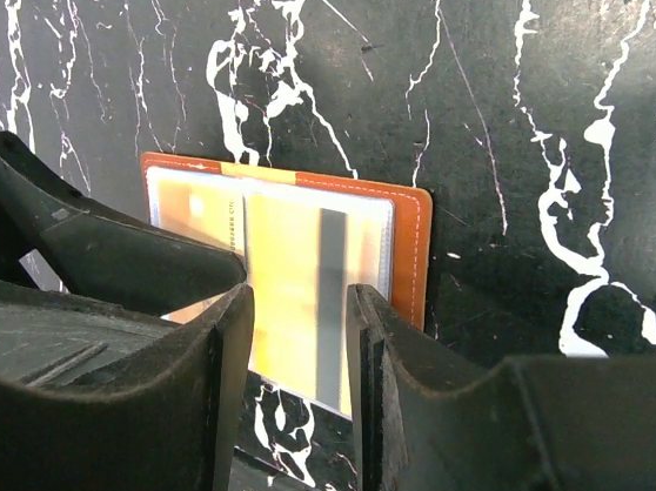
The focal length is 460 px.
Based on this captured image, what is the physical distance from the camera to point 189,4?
0.197m

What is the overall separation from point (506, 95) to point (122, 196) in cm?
21.4

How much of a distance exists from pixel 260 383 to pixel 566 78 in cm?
18.9

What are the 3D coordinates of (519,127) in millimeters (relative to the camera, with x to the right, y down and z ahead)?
(57, -35, 137)

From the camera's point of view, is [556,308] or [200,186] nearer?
[556,308]

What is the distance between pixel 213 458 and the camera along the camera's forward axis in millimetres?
94

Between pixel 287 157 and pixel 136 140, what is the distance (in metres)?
0.103

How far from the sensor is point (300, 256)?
188 millimetres

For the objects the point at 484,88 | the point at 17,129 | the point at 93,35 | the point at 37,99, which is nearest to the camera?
the point at 484,88

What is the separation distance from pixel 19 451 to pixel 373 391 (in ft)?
0.224

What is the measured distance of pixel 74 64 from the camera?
0.258m

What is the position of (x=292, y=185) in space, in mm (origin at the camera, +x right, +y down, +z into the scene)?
(-14, -24, 186)

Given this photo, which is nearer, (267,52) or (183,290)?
(267,52)

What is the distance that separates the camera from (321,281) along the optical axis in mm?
186

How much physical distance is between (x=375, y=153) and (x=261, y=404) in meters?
0.148

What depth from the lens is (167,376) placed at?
0.247 feet

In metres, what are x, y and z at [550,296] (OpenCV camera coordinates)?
(0.070, 0.016, 0.144)

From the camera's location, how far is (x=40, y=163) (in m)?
0.198

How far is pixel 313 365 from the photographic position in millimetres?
200

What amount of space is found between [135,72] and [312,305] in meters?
0.149

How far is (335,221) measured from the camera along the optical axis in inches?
6.94

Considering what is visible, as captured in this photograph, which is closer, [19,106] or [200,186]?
[200,186]

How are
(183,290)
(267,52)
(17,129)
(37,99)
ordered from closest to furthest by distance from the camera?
(267,52) → (183,290) → (37,99) → (17,129)
